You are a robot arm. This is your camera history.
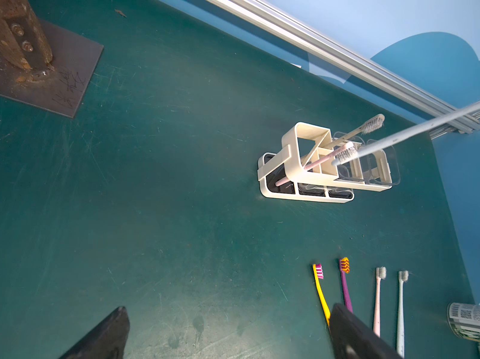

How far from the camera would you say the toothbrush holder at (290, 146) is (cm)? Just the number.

31.0

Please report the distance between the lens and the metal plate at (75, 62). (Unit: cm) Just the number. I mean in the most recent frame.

31.4

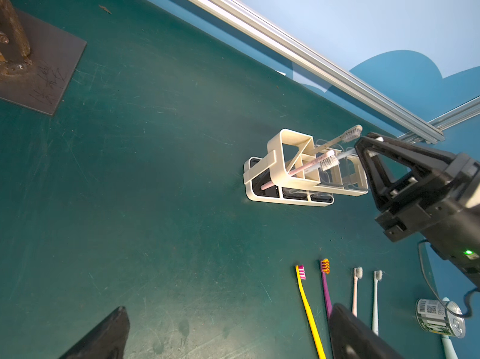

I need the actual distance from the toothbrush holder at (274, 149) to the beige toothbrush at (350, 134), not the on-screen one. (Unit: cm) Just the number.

10.2

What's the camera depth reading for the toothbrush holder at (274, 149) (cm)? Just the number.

32.2

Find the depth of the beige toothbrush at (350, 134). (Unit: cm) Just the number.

27.8

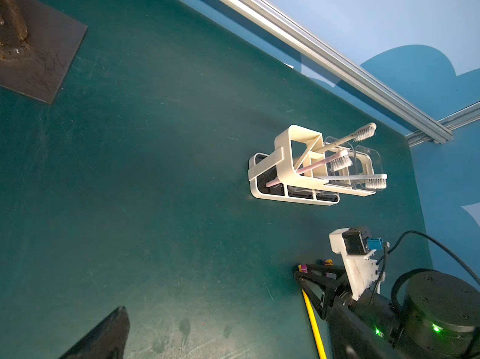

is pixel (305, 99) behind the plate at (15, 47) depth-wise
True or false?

True.

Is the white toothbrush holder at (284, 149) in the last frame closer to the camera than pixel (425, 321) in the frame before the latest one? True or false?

True.

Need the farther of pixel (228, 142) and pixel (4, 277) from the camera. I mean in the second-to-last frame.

pixel (228, 142)

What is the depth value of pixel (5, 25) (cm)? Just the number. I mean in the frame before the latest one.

23.1

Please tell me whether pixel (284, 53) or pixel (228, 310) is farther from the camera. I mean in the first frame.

pixel (284, 53)

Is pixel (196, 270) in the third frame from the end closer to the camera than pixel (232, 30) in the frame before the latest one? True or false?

True.

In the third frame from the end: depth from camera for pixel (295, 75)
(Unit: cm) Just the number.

52.8

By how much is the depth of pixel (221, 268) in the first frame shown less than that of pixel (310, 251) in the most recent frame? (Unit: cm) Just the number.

9.9

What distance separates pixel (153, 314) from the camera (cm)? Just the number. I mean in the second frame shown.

25.4

